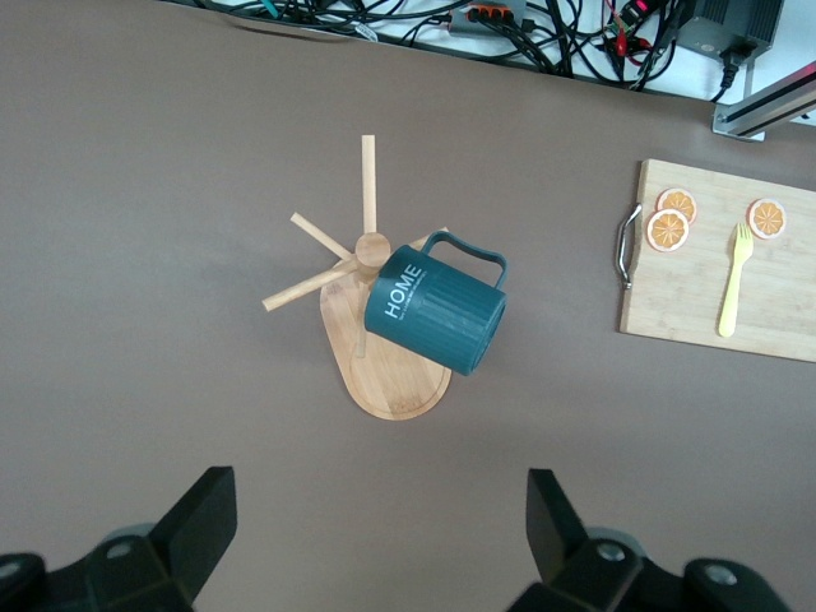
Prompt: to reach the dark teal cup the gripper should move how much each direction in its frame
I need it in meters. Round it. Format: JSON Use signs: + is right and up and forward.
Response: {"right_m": 0.03, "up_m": 0.04, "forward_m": 0.23}

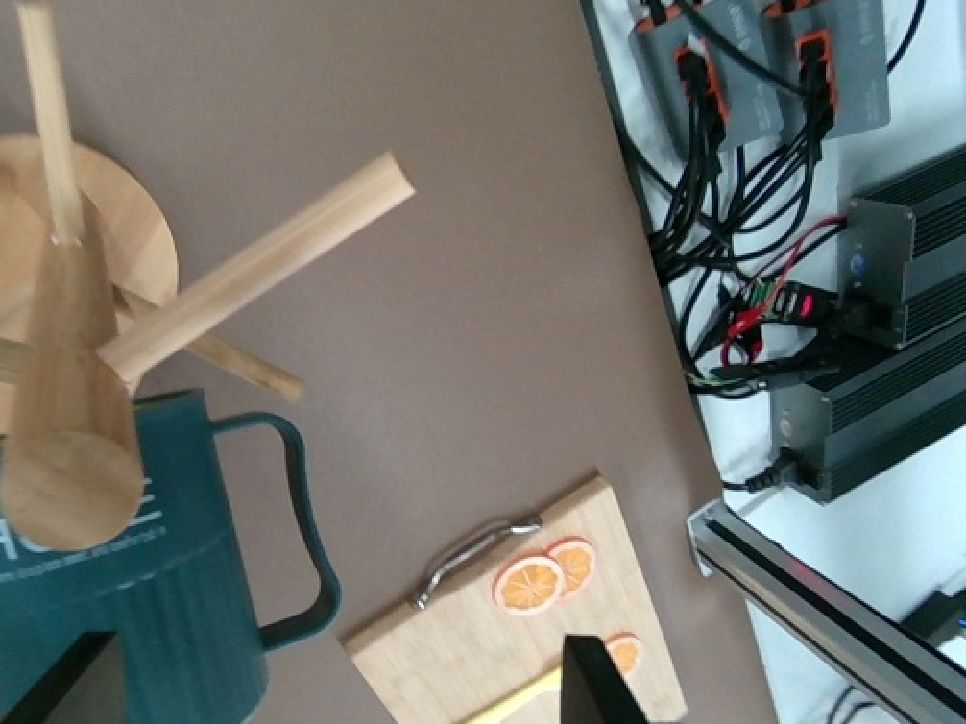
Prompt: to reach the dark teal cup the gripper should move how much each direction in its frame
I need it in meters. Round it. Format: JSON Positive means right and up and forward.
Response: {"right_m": -0.05, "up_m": 0.01, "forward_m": 0.03}

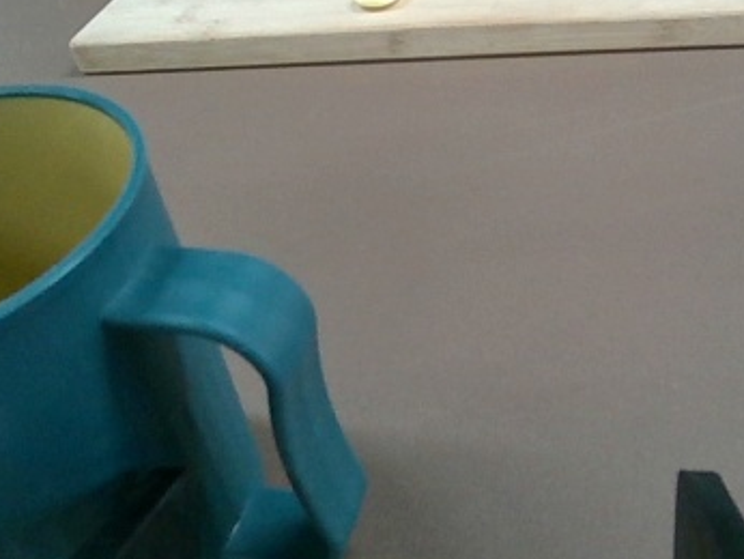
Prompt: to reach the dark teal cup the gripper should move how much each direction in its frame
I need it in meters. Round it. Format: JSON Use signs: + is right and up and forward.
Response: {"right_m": -0.06, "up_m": 0.05, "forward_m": -0.04}

